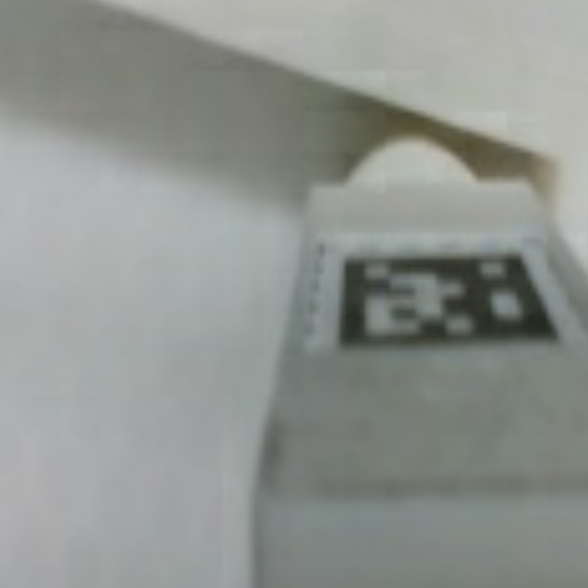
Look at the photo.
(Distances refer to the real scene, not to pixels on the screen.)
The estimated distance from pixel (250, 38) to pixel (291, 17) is 0.006 m.
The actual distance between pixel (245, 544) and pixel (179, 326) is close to 0.026 m.
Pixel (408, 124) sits 0.132 m from the camera.
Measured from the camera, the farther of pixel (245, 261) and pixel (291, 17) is pixel (245, 261).
